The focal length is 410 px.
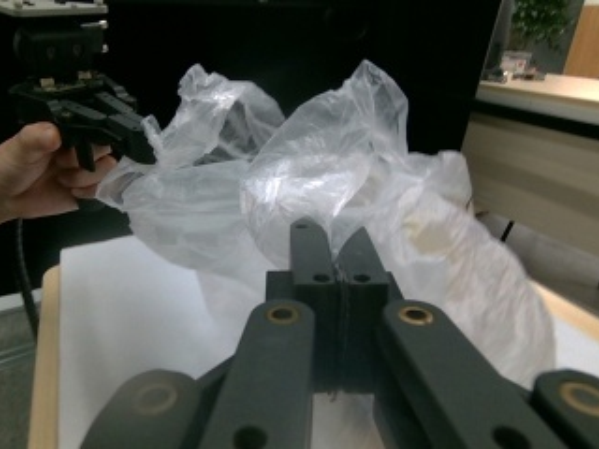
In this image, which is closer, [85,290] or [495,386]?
[495,386]

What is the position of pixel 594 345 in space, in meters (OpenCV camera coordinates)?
(0.307, 0.126, 0.430)

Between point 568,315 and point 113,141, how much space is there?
531 millimetres

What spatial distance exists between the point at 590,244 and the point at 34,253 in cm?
188.3

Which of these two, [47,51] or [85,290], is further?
[85,290]

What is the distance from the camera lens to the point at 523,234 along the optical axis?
6.853ft

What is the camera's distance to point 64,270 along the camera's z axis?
535 millimetres

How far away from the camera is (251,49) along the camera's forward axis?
133.3cm

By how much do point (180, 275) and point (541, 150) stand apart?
4.966ft

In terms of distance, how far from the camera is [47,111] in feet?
0.875

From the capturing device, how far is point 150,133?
268 millimetres

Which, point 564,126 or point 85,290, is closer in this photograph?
point 85,290

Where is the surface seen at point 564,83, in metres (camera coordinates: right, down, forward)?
(1.105, -0.590, 1.720)

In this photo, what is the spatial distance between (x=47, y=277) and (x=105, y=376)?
0.761 feet

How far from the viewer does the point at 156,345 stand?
1.364ft

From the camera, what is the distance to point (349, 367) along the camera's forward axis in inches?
3.29

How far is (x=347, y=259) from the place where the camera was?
9.5 centimetres
